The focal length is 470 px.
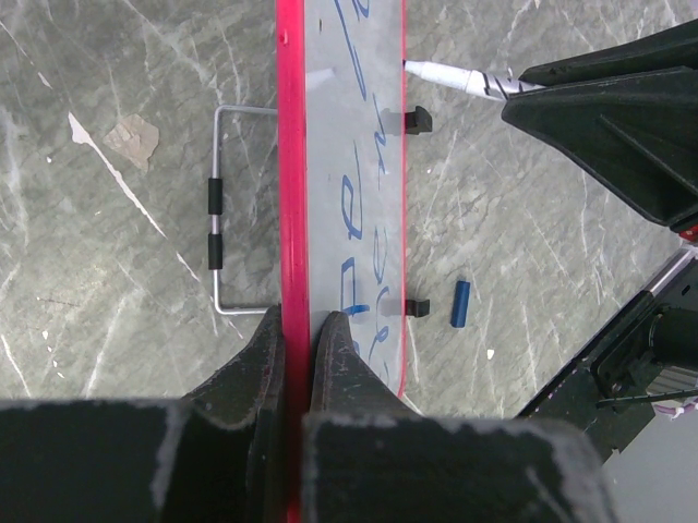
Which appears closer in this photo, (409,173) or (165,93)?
(165,93)

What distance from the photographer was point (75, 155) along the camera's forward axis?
30.3 centimetres

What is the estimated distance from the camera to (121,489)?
30 millimetres

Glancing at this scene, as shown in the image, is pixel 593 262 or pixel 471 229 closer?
pixel 471 229

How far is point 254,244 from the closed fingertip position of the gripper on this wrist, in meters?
0.216

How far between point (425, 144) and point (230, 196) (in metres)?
0.175

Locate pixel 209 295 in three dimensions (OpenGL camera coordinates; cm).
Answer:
(-10.3, -2.5, -34.4)

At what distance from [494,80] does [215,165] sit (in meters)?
0.210

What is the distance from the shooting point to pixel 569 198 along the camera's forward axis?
479 millimetres

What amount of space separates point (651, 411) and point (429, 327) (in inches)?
12.39

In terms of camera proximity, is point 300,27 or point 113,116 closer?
point 300,27

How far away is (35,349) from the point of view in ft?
0.986

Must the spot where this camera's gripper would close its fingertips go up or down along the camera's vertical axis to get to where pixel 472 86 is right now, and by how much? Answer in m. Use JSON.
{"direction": "up", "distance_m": 0.093}

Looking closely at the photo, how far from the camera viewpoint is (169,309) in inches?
13.10

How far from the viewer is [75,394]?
0.312 metres

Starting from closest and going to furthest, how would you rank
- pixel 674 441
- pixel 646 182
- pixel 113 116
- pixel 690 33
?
1. pixel 690 33
2. pixel 646 182
3. pixel 113 116
4. pixel 674 441

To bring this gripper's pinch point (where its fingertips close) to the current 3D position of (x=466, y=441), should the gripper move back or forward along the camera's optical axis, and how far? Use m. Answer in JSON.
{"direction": "back", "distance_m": 0.116}

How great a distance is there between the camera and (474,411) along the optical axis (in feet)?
1.466

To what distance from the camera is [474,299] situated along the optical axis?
0.439 metres

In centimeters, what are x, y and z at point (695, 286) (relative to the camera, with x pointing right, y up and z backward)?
(39.4, -2.8, -54.7)

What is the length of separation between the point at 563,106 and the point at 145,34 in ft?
0.906

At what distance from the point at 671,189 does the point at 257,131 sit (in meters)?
0.263

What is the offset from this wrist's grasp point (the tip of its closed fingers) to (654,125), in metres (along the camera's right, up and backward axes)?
(0.120, 0.066, -0.020)

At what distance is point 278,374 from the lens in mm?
91

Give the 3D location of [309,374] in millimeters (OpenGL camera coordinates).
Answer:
(-8, -22, -91)

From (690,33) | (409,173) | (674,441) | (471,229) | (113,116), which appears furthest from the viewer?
(674,441)

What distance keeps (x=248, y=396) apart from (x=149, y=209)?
280mm
